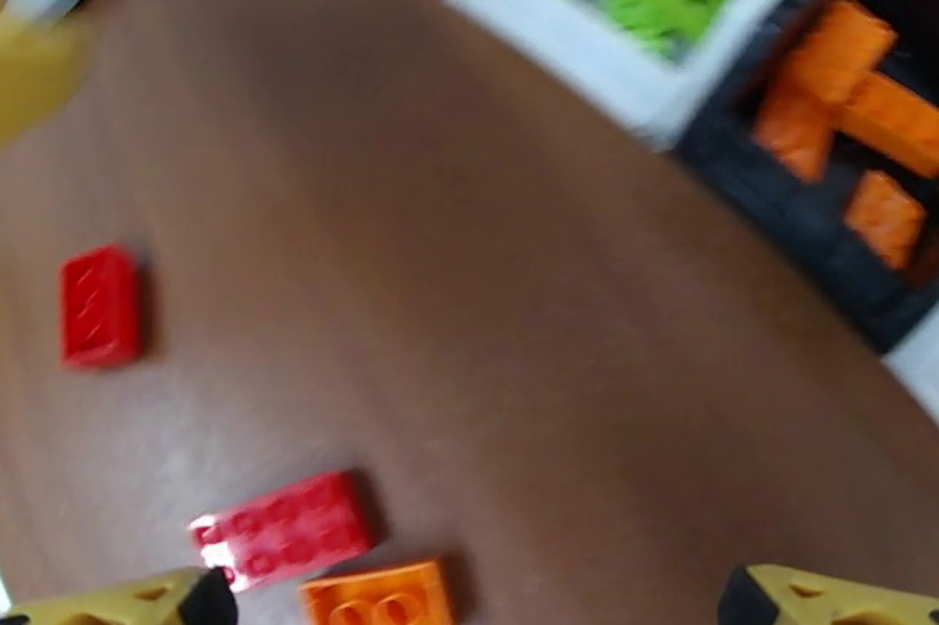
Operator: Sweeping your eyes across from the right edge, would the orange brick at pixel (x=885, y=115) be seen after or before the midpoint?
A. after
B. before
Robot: B
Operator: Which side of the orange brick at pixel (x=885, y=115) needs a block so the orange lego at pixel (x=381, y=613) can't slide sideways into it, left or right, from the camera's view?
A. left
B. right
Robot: A
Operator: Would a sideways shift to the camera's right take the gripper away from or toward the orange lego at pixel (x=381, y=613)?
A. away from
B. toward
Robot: A
